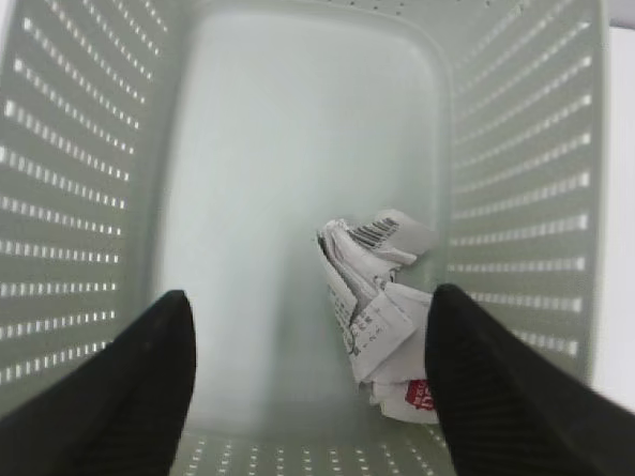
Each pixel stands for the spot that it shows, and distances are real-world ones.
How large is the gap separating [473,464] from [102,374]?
0.217 feet

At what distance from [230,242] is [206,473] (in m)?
0.090

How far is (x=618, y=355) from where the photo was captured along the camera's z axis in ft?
0.731

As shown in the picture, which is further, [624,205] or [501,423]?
[624,205]

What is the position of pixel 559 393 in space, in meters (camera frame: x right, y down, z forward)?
(0.035, 0.023, 0.078)

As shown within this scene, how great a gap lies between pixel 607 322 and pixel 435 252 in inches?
2.98

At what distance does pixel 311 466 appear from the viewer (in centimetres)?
20.3

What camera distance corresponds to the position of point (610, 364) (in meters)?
0.223

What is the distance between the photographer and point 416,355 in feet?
0.672

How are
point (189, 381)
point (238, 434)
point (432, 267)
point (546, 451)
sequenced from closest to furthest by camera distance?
point (546, 451)
point (189, 381)
point (238, 434)
point (432, 267)

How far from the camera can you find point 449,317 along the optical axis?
10.6 centimetres

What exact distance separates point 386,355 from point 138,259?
0.360 ft

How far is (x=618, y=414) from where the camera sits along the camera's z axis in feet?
0.239

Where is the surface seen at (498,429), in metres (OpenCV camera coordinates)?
(0.028, 0.030, 0.084)

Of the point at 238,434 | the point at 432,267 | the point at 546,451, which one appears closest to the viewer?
the point at 546,451

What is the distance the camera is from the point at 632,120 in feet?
0.754

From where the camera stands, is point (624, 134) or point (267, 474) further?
point (624, 134)

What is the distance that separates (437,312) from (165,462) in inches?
2.42

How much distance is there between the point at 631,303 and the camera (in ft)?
0.737

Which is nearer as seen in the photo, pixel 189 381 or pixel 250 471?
pixel 189 381

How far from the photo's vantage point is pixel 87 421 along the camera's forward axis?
7.2 cm

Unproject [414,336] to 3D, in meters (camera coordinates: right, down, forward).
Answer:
(0.038, 0.038, 0.205)
